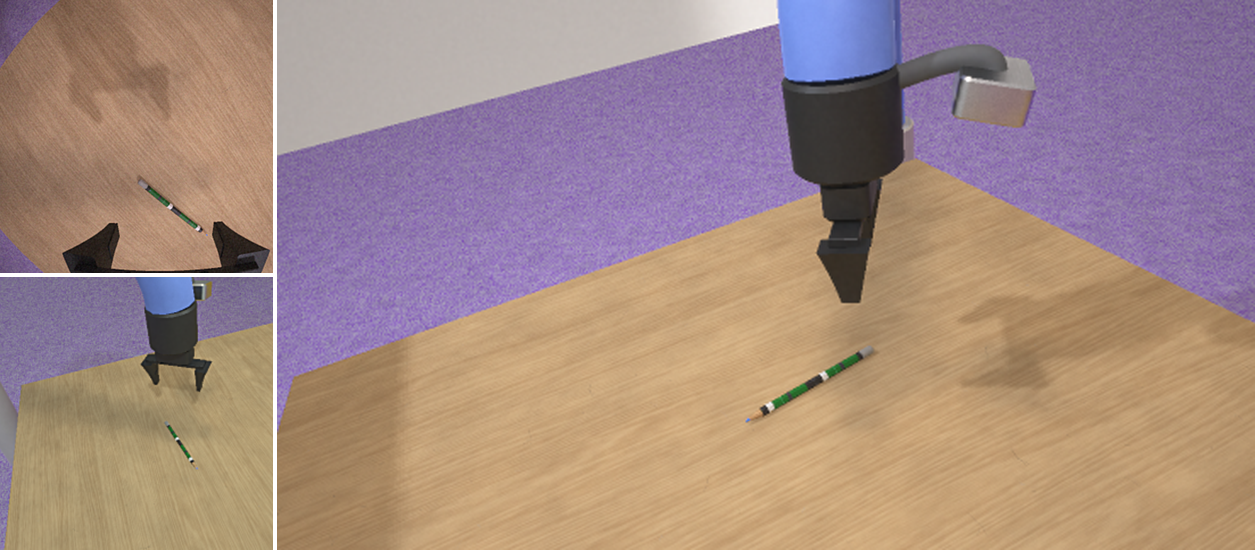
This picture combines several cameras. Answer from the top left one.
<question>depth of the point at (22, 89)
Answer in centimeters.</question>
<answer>22.2 centimeters.</answer>
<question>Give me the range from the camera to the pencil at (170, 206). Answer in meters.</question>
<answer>0.213 meters.</answer>
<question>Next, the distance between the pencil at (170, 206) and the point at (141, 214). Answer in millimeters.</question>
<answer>41 millimeters.</answer>
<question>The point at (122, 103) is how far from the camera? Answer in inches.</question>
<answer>8.2 inches.</answer>
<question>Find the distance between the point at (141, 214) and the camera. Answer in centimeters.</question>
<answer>22.6 centimeters.</answer>
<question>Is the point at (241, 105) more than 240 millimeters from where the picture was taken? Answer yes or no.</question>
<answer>No.</answer>
